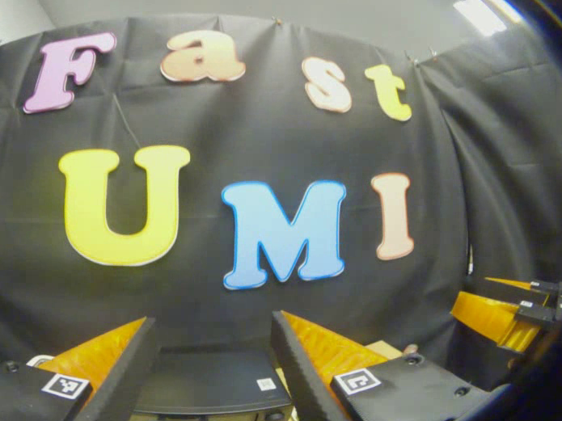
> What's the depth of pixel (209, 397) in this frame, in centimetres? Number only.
34.0
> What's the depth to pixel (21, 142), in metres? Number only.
0.454
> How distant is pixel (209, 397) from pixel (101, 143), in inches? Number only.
29.6
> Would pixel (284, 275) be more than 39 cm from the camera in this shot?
Yep.
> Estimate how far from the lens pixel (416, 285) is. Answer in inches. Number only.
36.7
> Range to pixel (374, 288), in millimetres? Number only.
853
